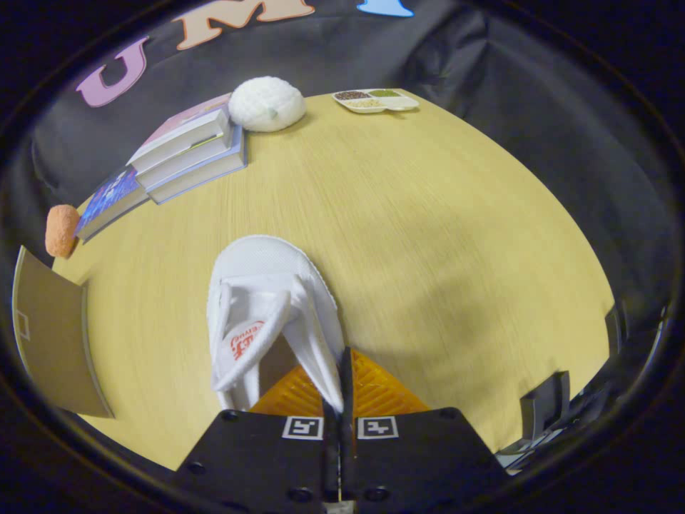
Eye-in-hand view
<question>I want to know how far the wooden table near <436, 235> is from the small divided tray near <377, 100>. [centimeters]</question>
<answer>Roughly 39.0 cm.</answer>
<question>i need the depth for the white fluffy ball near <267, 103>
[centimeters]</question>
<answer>Roughly 28.6 cm.</answer>
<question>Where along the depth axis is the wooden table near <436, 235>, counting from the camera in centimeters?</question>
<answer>Roughly 23.2 cm.</answer>
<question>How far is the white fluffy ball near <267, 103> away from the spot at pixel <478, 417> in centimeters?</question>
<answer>Roughly 53.3 cm.</answer>
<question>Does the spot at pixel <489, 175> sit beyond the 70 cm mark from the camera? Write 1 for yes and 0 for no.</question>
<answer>0</answer>
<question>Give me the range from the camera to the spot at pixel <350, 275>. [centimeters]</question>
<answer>Roughly 21.4 cm.</answer>
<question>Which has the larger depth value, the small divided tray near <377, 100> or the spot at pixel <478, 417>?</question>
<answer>The small divided tray near <377, 100>.</answer>
